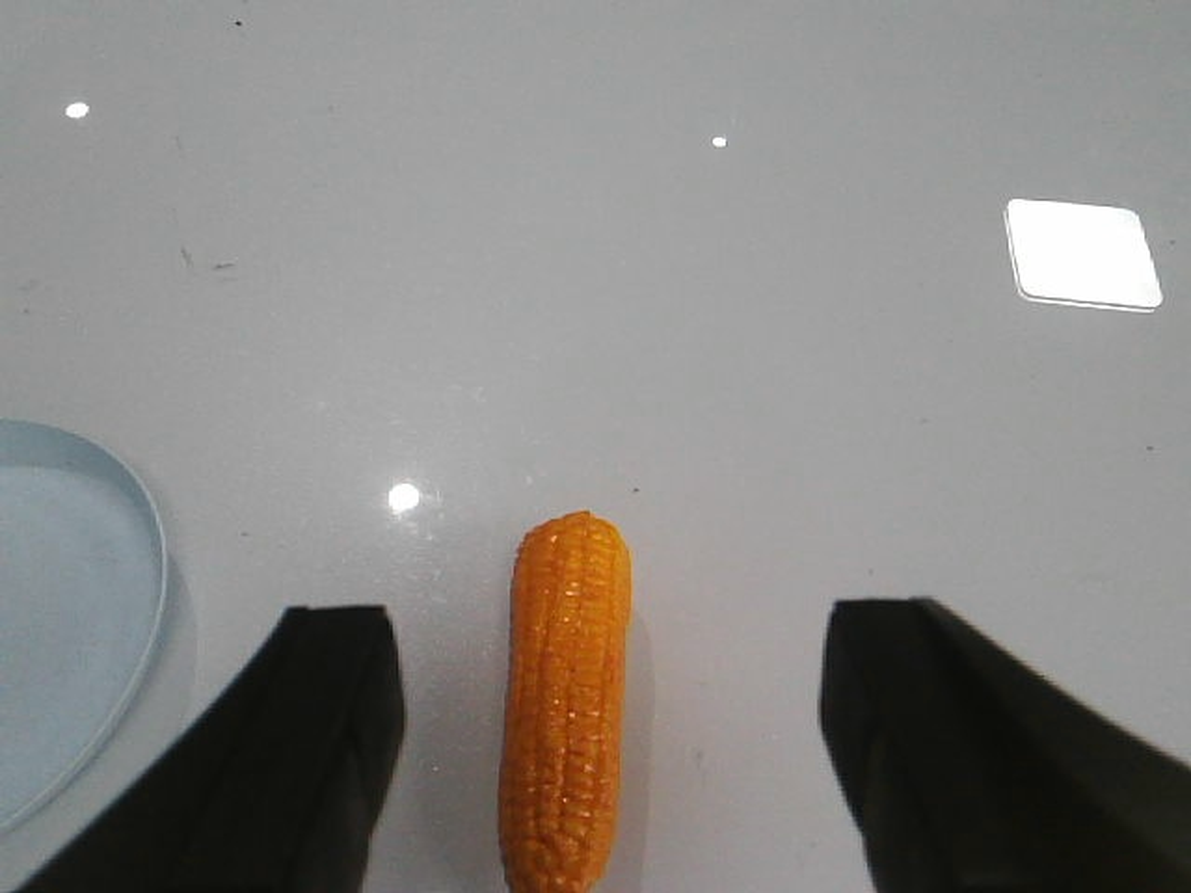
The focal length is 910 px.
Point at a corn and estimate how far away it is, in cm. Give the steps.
Pixel: (561, 767)
Edge pixels: (507, 699), (622, 706)
Apparent size = sqrt((622 - 507)^2 + (706 - 699)^2) = 115 px
Physical size: about 3.9 cm
Distance = focal length * physical size / apparent size = 910 * 3.9 / 115 = 30.9 cm
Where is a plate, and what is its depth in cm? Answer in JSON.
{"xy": [80, 521], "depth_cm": 38.0}
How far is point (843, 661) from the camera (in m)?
0.104
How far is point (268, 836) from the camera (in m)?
0.076
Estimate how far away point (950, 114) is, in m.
0.547
